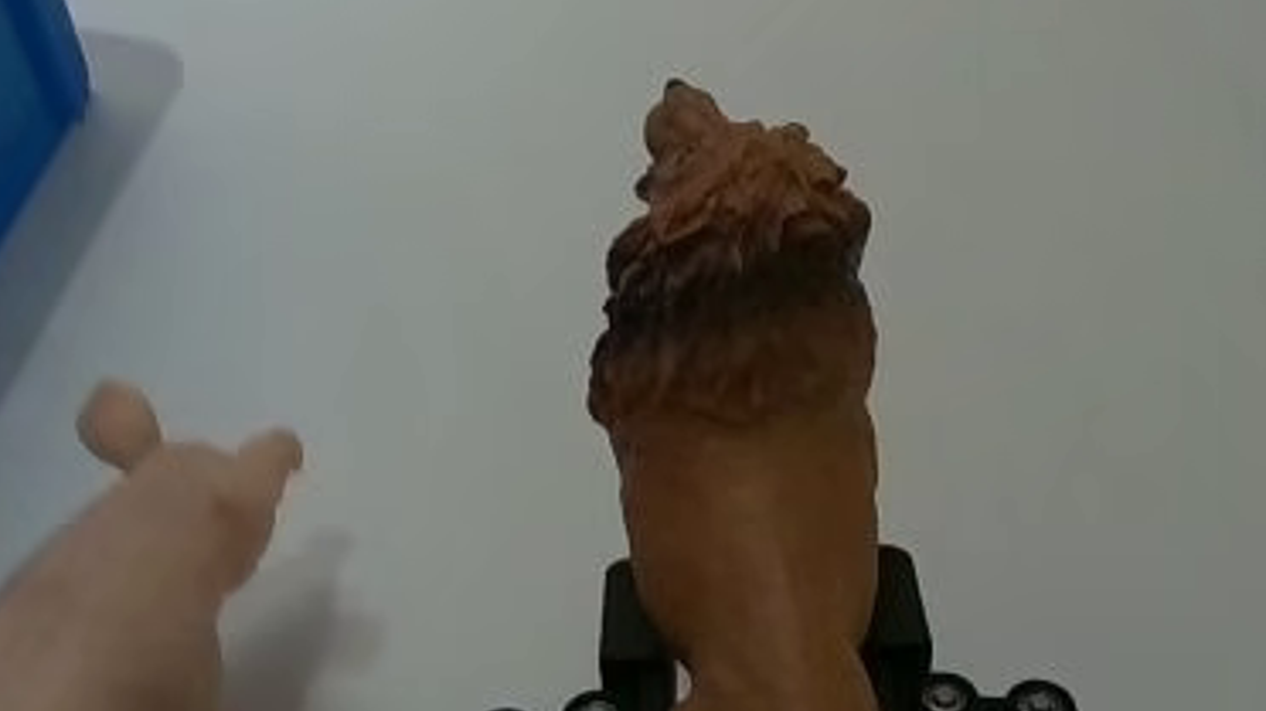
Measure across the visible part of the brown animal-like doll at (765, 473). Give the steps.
Actual size ≈ 2.8 cm
Edges: (619, 478), (875, 470)
Apparent size = √((875 − 619)² + (478 − 470)²) = 256 px
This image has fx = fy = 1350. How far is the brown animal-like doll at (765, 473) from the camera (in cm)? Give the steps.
Distance from the camera = focal length × actual size / apparent size = 1350 × 2.8 / 256 = 14.8 cm
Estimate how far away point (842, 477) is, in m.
0.14
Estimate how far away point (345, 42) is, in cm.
30.4
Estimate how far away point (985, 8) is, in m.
0.33
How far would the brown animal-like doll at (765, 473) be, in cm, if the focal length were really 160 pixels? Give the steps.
Distance from the camera = focal length × actual size / apparent size = 160 × 2.8 / 256 = 1.8 cm
